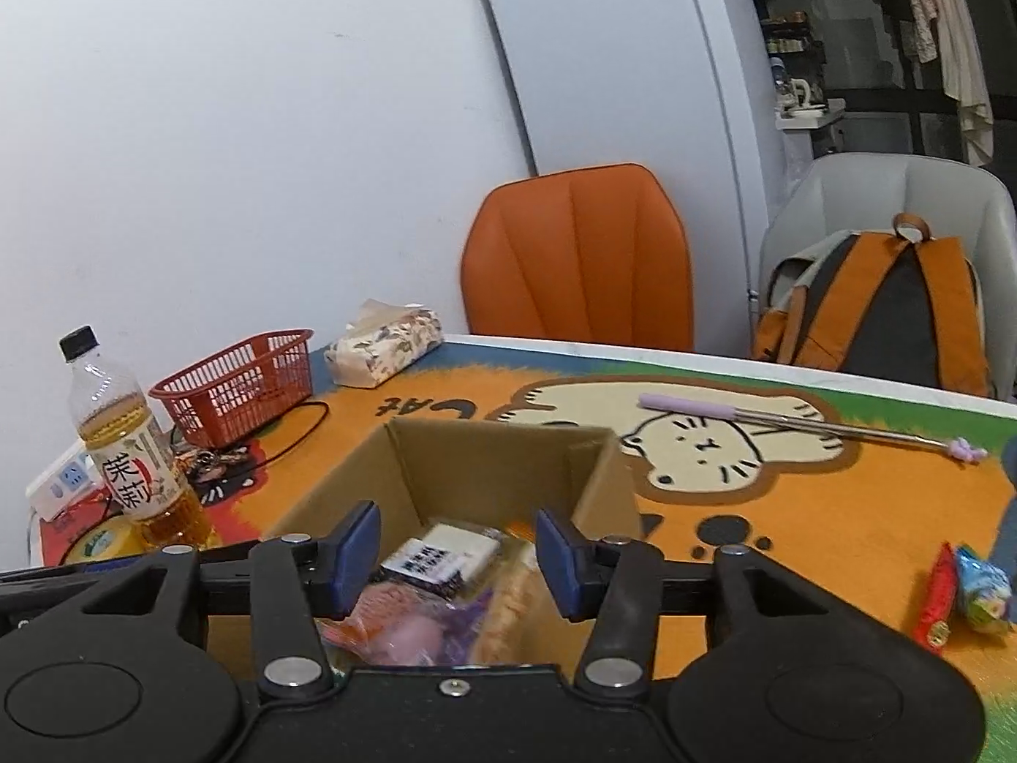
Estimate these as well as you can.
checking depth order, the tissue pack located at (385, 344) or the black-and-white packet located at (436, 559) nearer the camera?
black-and-white packet
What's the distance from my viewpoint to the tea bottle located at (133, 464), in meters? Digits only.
0.365
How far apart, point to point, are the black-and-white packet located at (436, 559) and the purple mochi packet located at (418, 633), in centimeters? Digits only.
7.6
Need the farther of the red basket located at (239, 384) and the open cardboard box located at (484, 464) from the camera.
red basket
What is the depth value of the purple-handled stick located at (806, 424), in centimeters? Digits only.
36.7
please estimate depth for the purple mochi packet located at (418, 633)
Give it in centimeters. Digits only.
23.4
